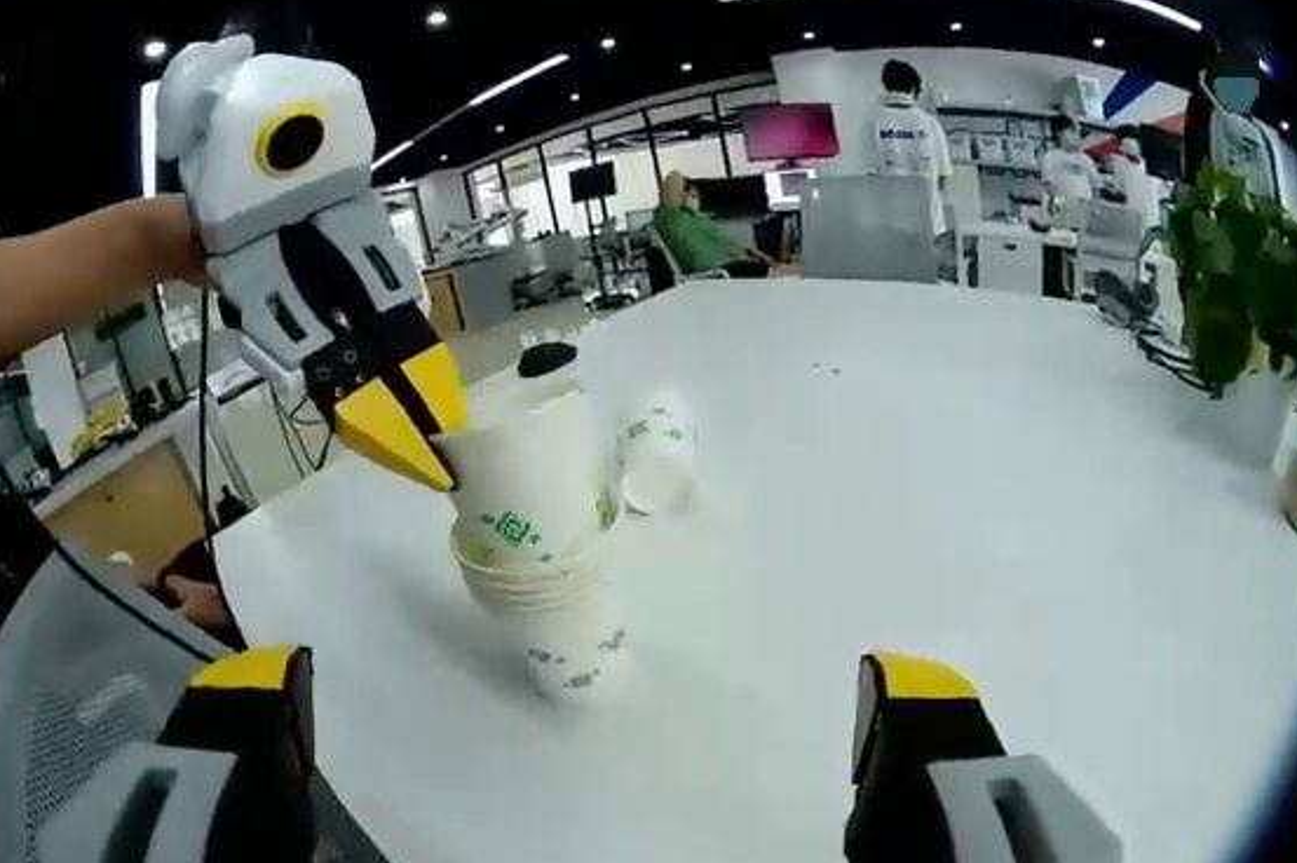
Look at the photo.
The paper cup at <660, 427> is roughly 5.1 centimeters across.
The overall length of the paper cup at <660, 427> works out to 9.5 centimeters.
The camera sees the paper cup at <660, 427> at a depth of 36.2 centimeters.
